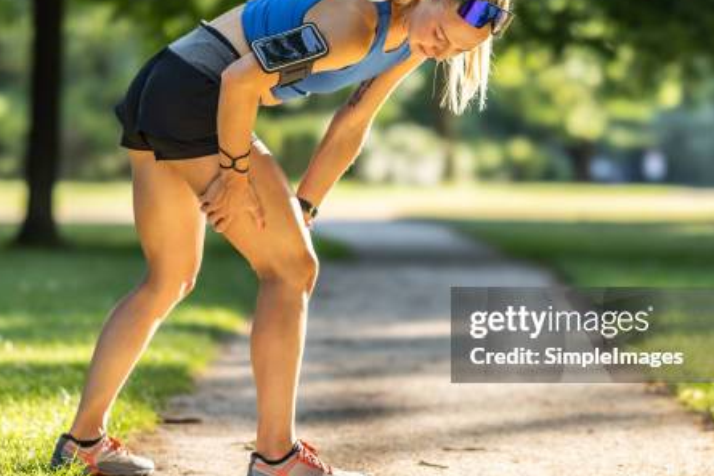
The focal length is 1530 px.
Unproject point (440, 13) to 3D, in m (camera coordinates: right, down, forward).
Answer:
(0.25, -0.67, 4.54)

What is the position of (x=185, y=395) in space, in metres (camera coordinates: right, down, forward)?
(-0.82, 0.75, 7.33)

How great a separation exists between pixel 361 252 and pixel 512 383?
11341mm

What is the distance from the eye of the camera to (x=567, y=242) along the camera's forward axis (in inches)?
831

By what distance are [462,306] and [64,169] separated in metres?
34.4

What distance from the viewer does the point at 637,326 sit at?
9.59 metres

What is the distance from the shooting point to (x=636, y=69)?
19206mm

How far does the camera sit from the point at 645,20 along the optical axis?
1675cm

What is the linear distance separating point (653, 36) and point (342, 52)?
12.8 m

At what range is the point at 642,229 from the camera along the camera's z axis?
83.6ft

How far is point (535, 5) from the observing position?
53.4 feet

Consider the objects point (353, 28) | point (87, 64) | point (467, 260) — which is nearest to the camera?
point (353, 28)

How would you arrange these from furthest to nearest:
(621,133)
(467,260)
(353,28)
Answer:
(621,133)
(467,260)
(353,28)

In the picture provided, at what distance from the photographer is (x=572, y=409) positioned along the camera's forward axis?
7015 millimetres

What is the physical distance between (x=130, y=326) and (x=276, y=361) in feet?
1.79

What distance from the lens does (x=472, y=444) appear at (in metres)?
6.09

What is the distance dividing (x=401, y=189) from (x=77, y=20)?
866 inches

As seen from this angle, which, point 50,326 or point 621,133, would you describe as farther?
point 621,133

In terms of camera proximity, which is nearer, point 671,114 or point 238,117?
point 238,117

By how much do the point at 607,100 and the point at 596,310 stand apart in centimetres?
1276

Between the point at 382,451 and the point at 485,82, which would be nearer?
the point at 485,82

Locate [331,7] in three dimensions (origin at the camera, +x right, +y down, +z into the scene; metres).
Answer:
(-0.08, -0.68, 4.51)

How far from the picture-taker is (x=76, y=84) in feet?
135
